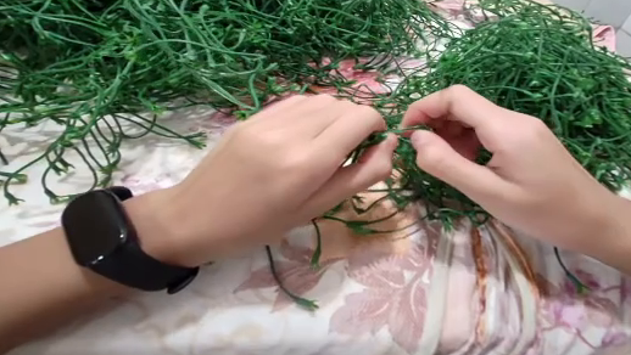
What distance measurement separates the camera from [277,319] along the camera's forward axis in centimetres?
20.8

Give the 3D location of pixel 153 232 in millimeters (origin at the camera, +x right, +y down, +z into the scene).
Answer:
(-65, 27, 182)

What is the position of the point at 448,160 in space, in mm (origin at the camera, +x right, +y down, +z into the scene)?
(59, -10, 164)

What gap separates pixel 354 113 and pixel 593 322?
0.585 ft

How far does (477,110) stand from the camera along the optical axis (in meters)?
0.16

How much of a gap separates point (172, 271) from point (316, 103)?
111 millimetres

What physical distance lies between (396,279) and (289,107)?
12.7 centimetres

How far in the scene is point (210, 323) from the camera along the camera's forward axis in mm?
210

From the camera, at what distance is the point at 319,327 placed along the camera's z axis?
0.20 meters

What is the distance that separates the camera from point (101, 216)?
0.586 feet

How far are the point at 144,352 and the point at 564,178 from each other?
211 mm

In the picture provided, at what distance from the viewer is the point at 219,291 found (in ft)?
0.71

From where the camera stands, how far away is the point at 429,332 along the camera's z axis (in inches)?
7.82

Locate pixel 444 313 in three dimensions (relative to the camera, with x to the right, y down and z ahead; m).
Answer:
(0.064, 0.084, 0.201)

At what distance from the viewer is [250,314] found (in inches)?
8.28

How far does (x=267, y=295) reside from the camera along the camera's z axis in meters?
0.21

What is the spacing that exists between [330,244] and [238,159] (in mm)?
95
